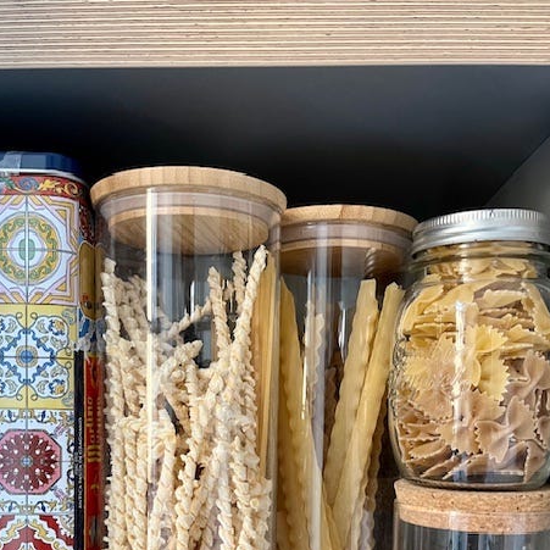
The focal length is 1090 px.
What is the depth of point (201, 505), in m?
0.527
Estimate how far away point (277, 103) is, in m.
0.551
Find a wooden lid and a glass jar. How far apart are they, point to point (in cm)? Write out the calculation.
Wooden lid: at (194, 210), depth ≈ 52.8 cm
Glass jar: at (189, 450), depth ≈ 52.5 cm
Offset in the image plane ≈ 11.6 cm
Depth offset = 52.8 - 52.5 = 0.3 cm
Distance = sqrt(offset in the image plane^2 + depth offset^2) = sqrt(11.6^2 + 0.3^2) = 11.6 cm
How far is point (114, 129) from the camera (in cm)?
59.1
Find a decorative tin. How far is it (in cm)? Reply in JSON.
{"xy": [17, 445], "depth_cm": 52.8}
